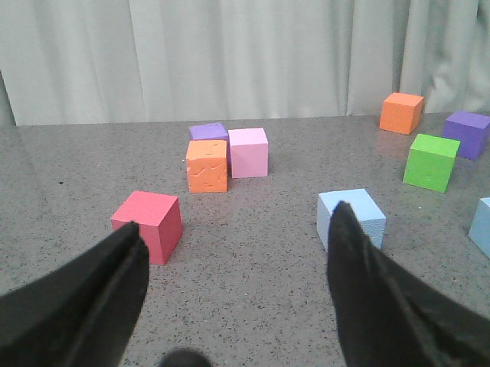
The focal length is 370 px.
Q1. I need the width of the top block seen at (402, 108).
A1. about 7.4 cm

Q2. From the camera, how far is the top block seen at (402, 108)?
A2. about 72.2 cm

